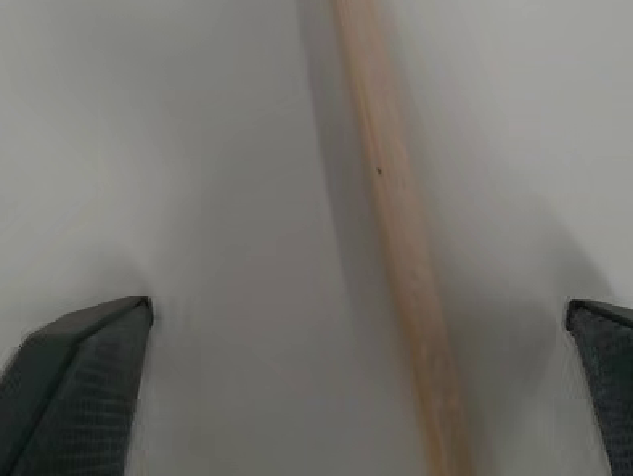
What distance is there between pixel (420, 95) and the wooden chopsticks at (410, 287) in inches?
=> 1.3
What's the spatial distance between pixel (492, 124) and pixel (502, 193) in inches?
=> 0.5
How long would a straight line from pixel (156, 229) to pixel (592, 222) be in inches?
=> 2.8
